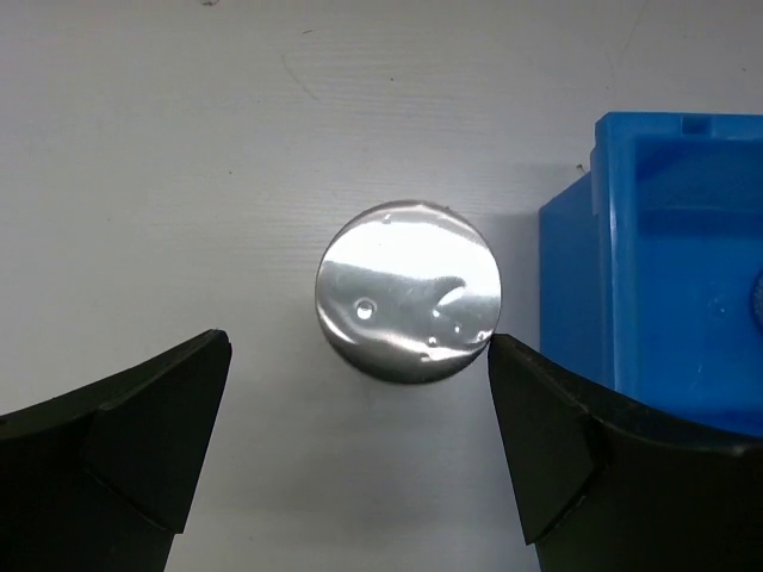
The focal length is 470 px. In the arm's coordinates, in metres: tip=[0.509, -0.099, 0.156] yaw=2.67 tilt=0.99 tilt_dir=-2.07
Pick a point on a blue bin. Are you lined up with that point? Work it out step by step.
Blue bin: pixel (652, 241)
Spot straight below the gripper: (355, 343)
Offset right in the picture ≈ 0.185 m
Offset up in the picture ≈ 0.063 m
Picture right, in the arm's axes = (cos(yaw), sin(yaw)) = (cos(2.67), sin(2.67)) = (-0.891, 0.454)
Picture up, in the arm's axes = (-sin(yaw), cos(yaw)) = (-0.454, -0.891)
Move = offset right × picture right + offset up × picture up = 0.185 × (-0.891, 0.454) + 0.063 × (-0.454, -0.891) = (-0.193, 0.028) m
Target = tip + move = (0.509, -0.099) + (-0.193, 0.028) = (0.316, -0.071) m
Length of the move = √((-0.193)² + 0.028²) = 0.195 m
Lined up (within 0.02 m)? 0.195 ≥ 0.02, so no
